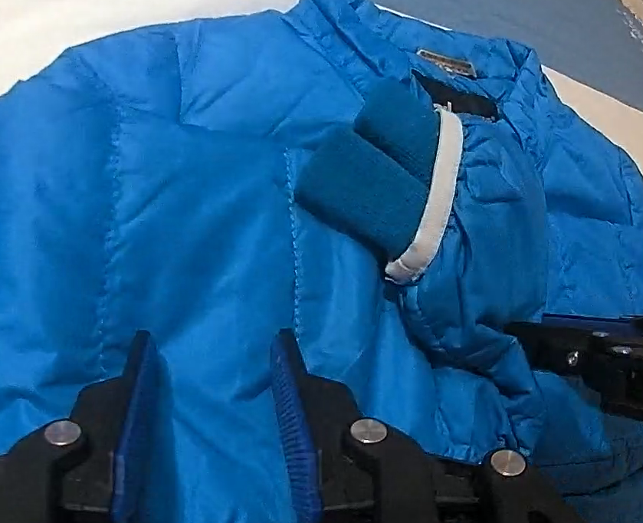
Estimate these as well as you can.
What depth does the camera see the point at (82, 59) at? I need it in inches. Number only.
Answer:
6.5
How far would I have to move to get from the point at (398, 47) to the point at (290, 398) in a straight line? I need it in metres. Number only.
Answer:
0.212
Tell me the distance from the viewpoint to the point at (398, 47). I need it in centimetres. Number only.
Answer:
24.2
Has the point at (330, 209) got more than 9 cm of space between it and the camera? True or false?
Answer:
true
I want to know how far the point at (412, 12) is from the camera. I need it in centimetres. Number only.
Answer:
29.5
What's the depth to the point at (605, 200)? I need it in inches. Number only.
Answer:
10.7
